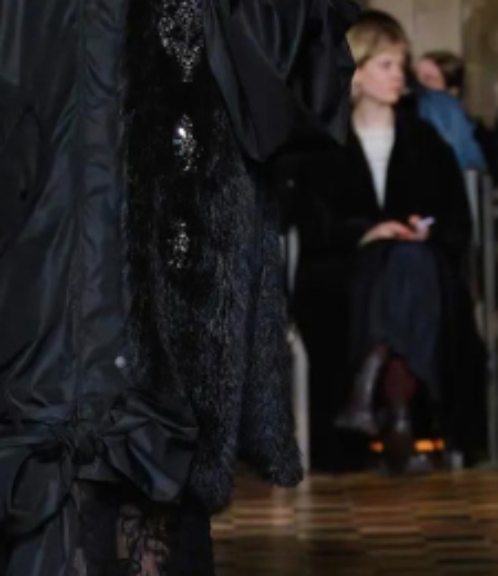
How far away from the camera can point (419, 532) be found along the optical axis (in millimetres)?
9708

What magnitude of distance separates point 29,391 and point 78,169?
1.00 feet

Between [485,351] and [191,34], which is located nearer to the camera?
[191,34]

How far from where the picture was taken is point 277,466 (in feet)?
14.6

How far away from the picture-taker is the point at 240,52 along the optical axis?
428 cm

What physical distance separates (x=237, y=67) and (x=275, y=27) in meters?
0.07

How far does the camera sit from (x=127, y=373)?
4.20 m

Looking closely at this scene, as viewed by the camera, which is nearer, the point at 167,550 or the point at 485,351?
the point at 167,550

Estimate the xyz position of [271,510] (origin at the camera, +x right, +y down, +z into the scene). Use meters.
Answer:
(0.07, 0.74, 10.44)

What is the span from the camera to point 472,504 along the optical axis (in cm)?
1049

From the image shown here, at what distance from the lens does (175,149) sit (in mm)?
4233

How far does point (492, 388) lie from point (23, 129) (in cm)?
771

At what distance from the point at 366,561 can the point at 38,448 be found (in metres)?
4.97

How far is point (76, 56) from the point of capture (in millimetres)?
4219

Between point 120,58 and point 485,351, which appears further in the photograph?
point 485,351

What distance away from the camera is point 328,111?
438 centimetres

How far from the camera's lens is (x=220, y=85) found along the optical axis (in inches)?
169

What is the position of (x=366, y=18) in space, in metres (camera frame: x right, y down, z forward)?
(0.45, -1.02, 11.95)

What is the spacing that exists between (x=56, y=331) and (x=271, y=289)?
1.31 feet

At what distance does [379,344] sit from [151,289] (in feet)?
24.4

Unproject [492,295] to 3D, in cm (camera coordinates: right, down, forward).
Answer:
(91, 3, 1182)
